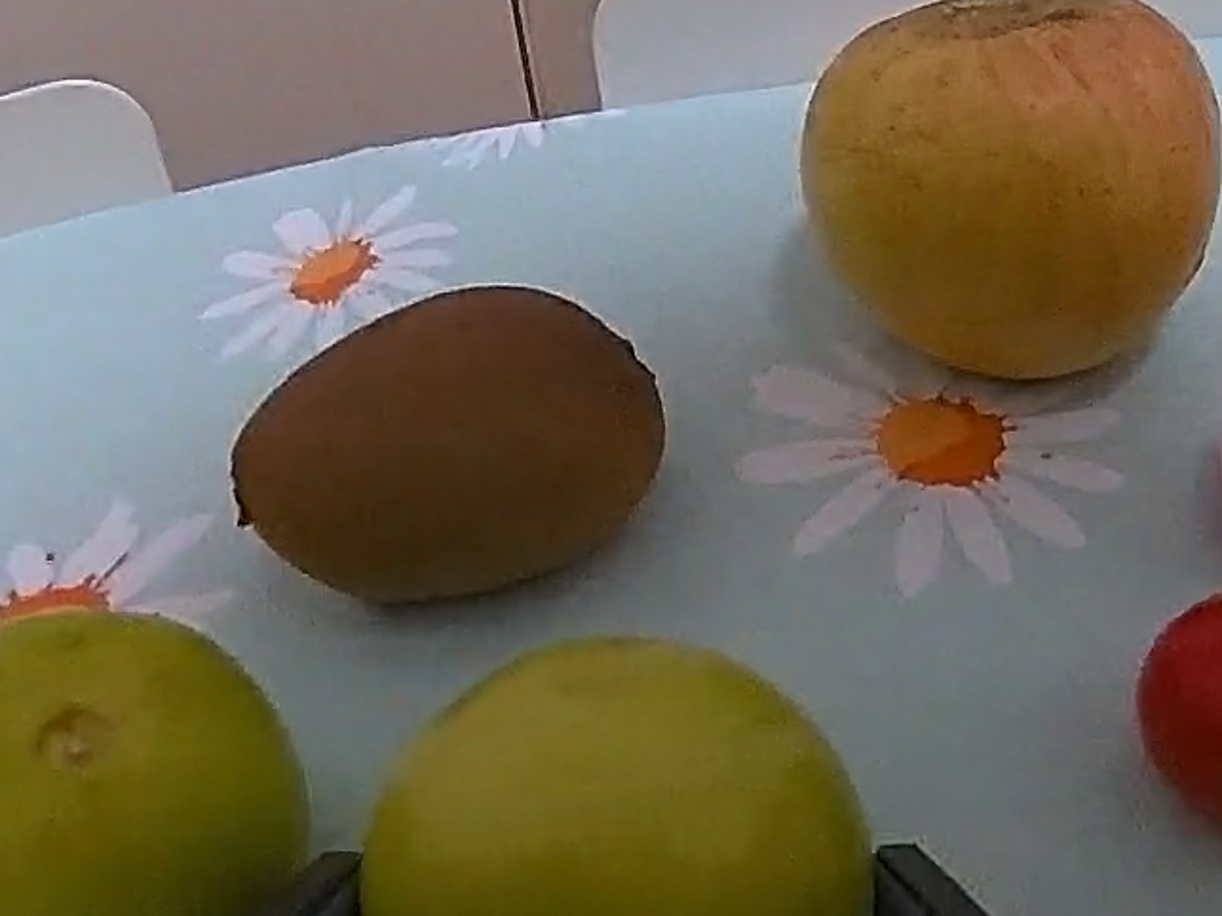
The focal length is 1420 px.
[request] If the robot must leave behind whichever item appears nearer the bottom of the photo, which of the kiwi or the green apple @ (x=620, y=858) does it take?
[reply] The kiwi.
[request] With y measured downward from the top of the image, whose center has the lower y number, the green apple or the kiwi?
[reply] The kiwi.
